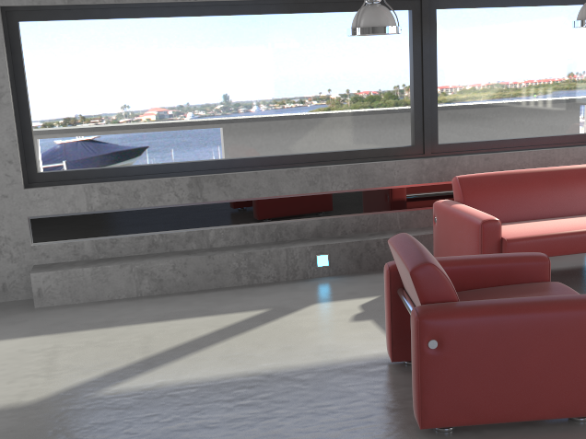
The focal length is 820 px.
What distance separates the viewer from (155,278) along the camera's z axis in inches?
281

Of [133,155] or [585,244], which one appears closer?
[585,244]

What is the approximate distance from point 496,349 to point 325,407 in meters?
1.08

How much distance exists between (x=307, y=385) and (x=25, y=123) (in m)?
3.68

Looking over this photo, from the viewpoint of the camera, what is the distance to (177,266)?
715 centimetres

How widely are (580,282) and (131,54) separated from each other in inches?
170

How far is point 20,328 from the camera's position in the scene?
6.42 meters

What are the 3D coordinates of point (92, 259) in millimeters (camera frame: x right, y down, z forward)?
(-1760, 360, 7282)

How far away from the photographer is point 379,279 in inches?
285

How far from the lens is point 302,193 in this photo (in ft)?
24.9

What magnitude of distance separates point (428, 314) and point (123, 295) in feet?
12.3

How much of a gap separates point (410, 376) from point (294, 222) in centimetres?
292

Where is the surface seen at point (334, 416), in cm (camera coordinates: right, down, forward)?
(23, 109, 446)

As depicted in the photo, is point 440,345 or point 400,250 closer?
point 440,345

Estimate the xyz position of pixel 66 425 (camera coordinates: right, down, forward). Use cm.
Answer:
(-126, 115, 456)

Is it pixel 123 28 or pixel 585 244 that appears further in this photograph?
pixel 123 28

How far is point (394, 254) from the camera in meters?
4.75

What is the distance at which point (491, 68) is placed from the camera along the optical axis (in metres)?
7.93

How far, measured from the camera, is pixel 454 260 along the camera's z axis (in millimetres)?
5019

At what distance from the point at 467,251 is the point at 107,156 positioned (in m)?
3.25

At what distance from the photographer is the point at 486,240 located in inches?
247

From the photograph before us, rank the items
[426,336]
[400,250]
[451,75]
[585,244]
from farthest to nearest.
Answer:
[451,75] → [585,244] → [400,250] → [426,336]

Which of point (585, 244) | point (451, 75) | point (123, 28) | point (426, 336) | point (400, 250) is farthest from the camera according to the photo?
point (451, 75)
